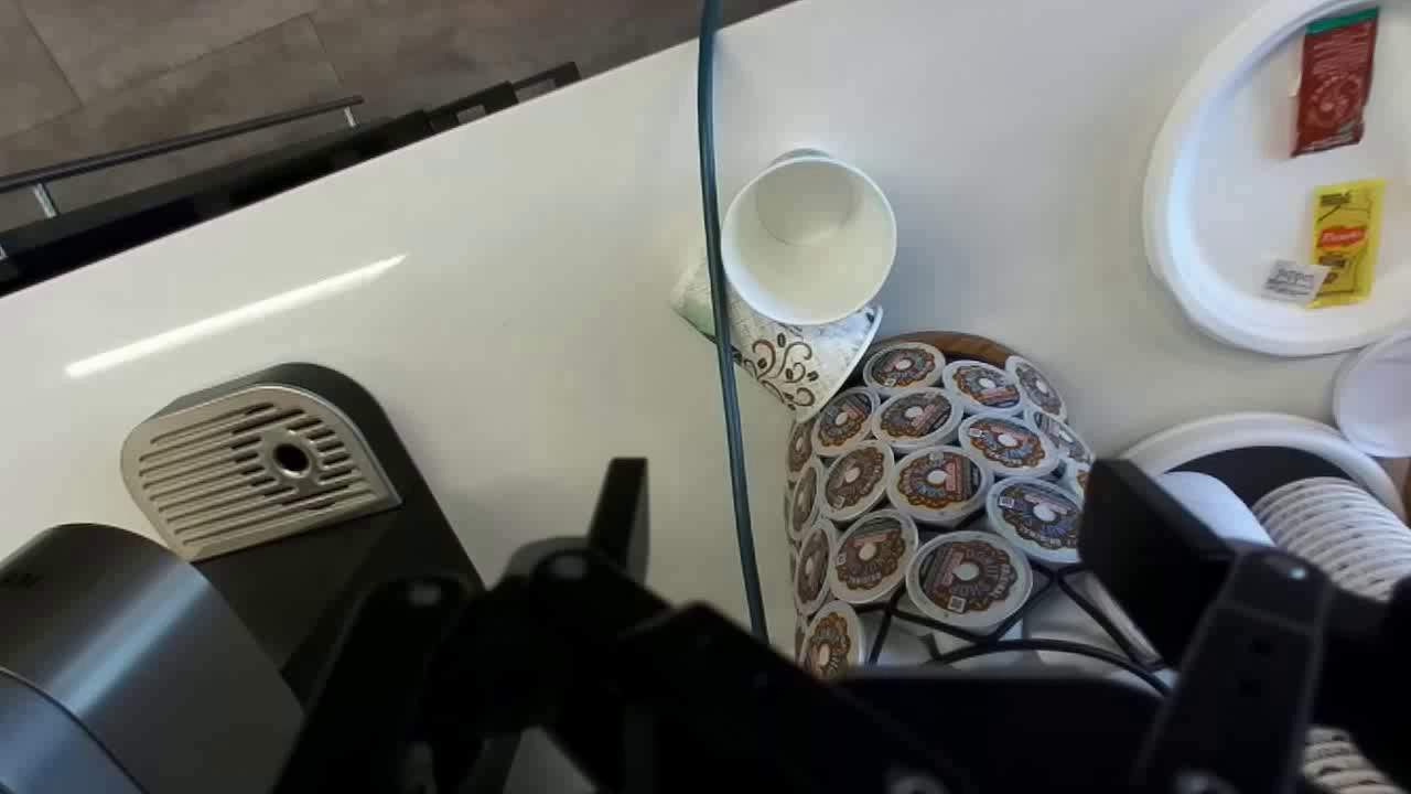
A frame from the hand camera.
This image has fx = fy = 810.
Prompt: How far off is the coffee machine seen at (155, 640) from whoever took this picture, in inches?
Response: 14.4

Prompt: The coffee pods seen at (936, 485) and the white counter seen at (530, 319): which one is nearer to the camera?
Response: coffee pods

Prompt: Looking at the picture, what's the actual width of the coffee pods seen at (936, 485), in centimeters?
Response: 4.4

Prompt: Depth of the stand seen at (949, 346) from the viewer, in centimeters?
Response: 51.9

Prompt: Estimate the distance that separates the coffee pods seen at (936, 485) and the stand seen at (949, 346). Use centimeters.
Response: 15.6

